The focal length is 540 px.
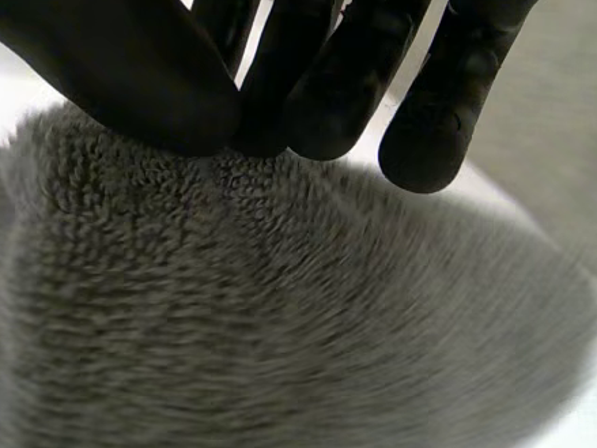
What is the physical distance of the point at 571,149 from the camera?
0.651 metres

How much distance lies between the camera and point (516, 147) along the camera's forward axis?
693mm

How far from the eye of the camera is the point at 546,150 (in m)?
0.669

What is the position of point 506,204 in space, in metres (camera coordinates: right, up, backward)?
(0.253, 0.024, -0.679)

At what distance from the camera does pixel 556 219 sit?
66.7 cm

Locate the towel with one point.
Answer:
(229, 324)

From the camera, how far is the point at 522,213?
2.234ft

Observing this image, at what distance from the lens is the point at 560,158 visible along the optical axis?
2.165 feet

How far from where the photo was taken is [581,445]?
398 millimetres

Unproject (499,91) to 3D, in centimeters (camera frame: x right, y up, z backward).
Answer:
(25.6, 16.9, -69.9)

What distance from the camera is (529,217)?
68.5 cm
